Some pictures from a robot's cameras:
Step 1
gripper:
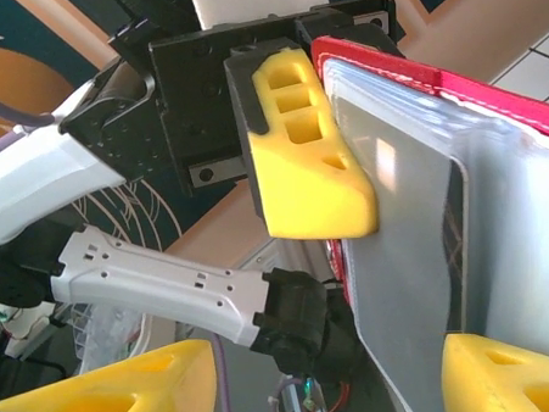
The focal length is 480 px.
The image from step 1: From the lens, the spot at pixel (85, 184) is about 13.3 inches away.
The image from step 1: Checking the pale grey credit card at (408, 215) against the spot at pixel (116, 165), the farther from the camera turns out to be the spot at pixel (116, 165).
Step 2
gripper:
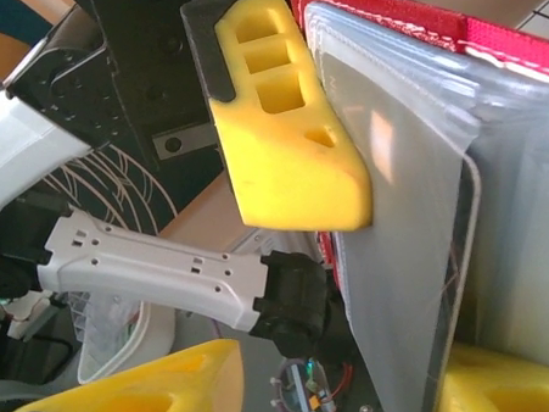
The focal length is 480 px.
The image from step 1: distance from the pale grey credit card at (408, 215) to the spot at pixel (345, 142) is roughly 1.3 inches
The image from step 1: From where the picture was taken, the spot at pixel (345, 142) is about 5.0 inches away.
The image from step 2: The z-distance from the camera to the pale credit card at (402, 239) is 3.3 inches.
